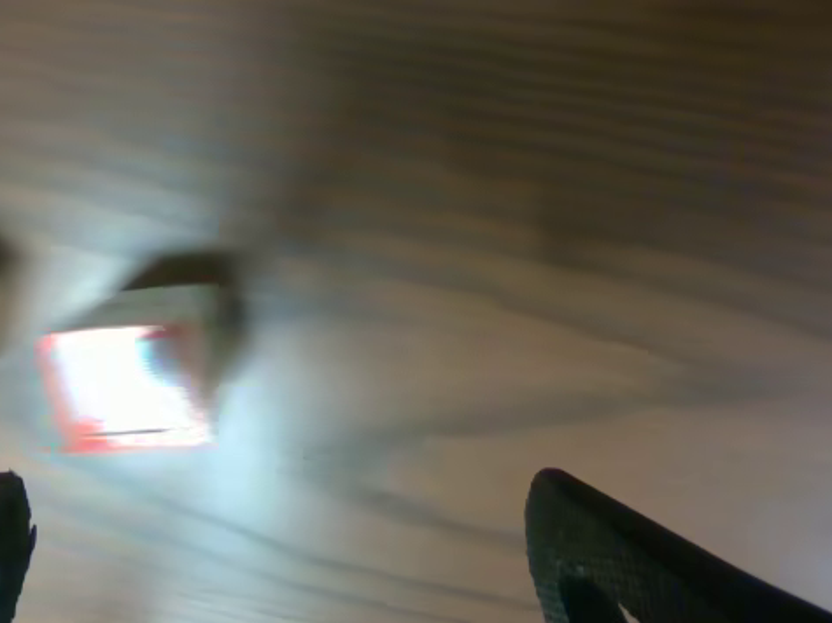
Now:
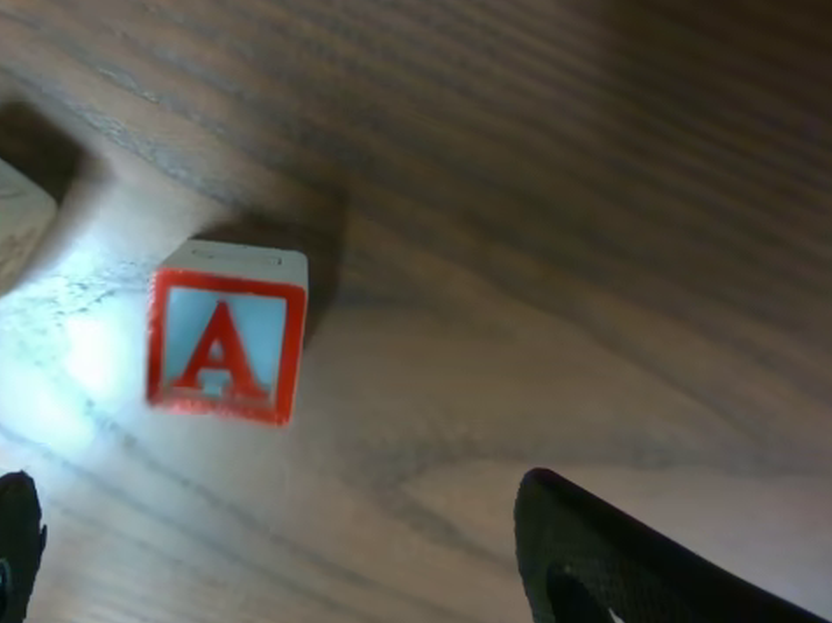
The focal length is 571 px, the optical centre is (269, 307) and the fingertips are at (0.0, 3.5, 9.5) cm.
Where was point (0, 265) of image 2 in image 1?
out of view
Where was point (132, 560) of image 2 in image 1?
[115, 574]
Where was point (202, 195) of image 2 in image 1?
[118, 252]
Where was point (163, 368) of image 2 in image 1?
[70, 416]
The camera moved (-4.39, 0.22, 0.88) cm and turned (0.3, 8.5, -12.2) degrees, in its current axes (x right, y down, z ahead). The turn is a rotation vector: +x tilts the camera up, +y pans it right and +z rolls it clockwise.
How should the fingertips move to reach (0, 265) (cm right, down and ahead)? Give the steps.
In image 1: out of view, so can't triangulate
Estimated depth: about 12.0 cm
Right of the camera = (x - centre x) * depth / focal length = (0 - 269) * 12.0 / 571 = -5.7 cm
Down from the camera = (y - centre y) * depth / focal length = (265 - 307) * 12.0 / 571 = -0.9 cm
Offset = (right, down, depth) - fingertips = (-5.7, -0.9, 12.0) - (0.0, 3.5, 9.5) = (-5.7, -4.4, 2.5) cm
If I closed now, would that point be between the fingertips? no
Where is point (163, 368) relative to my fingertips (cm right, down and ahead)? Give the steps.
In image 1: (70, 416)
Lens distortion: small
With the camera's turn undone = (70, 416) rotated by (-0.3, -8.5, 12.2) degrees = (-51, 370)
Disparity in x = -51 - 163 = -214 px
Pixels from centre = -51 - 269 = -320 px
Depth = (focal length * move right - pixels from centre * move ahead) / disparity = (571 * (-4.39) - (-320) * 0.88) / (-214) = (-2506.69 - (-281.6)) / (-214) = -2225.09 / (-214) = 10.4 cm
Right of the camera = (x - centre x) * depth / focal length = (163 - 269) * 10.4 / 571 = -1.9 cm
Down from the camera = (y - centre y) * depth / focal length = (368 - 307) * 10.4 / 571 = 1.1 cm
Offset = (right, down, depth) - fingertips = (-1.9, 1.1, 10.4) - (0.0, 3.5, 9.5) = (-1.9, -2.4, 0.9) cm
If I closed now, would that point be between the fingertips? no
